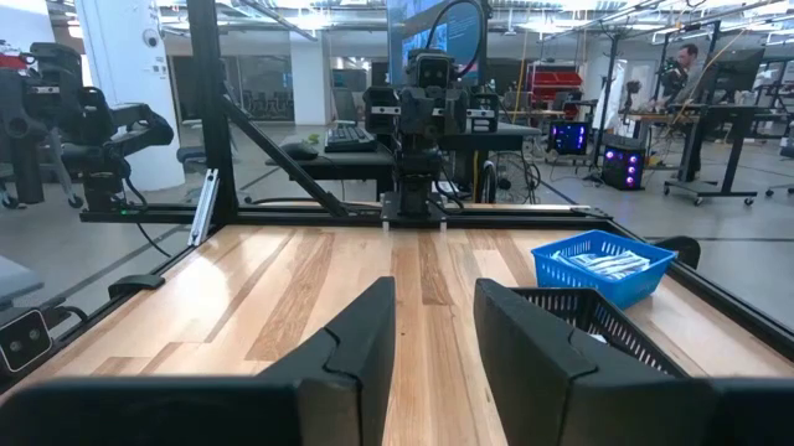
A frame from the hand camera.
<question>The black basket at (577, 305): lateral and vertical shift needed to align the TCP (cm)? Use signs: + is right and down.</question>
<answer>[17.5, 16.9]</answer>
<question>How far ahead along the tool axis is the black basket at (577, 305) from the TCP (cm)?</question>
<answer>26.5</answer>
<question>Given the gripper's current pointing direction, how far ahead of the fingertips is the blue basket at (627, 290) (cm)?</question>
<answer>29.7</answer>
<question>For alignment with the blue basket at (627, 290), what lateral step should the arm take (cm)? Count right as positive.</question>
<answer>24.4</answer>
